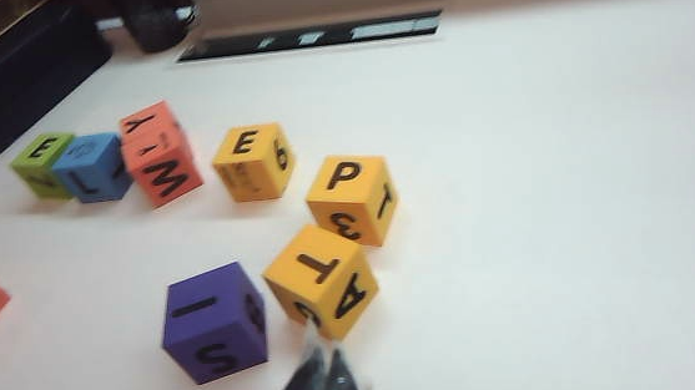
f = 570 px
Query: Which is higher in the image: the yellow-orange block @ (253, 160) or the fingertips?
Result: The yellow-orange block @ (253, 160) is higher in the image.
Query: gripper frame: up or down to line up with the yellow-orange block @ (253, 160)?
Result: In the gripper's frame, pointing straight at the yellow-orange block @ (253, 160) requires the gripper to move down.
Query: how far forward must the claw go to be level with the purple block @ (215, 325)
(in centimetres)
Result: About 18.1 cm, forward only.
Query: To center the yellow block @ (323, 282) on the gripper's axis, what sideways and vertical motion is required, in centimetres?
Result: Aligning the claw with the yellow block @ (323, 282) in gripper coordinates takes 3.1 cm to the left and 18.3 cm down.
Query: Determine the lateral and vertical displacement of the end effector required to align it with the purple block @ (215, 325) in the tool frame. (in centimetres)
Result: The alignment correction needed for the purple block @ (215, 325) in the gripper's frame is 9.8 cm to the left and 20.4 cm down.
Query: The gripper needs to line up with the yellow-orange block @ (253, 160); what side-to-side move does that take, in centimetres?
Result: 10.5 cm to the left to line up with the yellow-orange block @ (253, 160).
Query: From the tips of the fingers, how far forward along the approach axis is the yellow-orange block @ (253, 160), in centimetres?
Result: Still 34.0 cm.
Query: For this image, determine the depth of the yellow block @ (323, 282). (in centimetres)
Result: 36.2 cm or so.
